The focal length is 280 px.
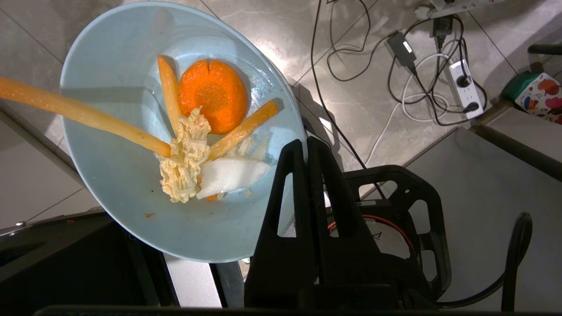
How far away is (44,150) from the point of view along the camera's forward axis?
4.117ft

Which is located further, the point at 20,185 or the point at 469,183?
the point at 20,185

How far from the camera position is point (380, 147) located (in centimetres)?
114.2

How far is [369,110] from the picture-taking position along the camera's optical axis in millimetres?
1091

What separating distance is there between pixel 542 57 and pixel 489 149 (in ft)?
1.30

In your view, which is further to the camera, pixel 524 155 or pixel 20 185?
pixel 20 185

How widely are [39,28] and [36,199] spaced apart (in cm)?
69.3

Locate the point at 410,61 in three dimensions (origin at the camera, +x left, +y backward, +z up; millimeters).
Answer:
(-445, -976, 343)

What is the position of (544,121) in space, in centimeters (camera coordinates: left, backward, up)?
(-80.6, -85.7, 11.8)

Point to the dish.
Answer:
[131,184]

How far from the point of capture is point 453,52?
96.5cm

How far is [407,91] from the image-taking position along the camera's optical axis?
1.05 metres

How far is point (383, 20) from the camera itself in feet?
3.17

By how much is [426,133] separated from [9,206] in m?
1.60

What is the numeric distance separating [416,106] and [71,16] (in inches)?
54.97

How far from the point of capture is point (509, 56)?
3.161ft

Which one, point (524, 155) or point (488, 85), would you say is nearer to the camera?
point (524, 155)

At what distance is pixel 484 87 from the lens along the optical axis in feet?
3.32
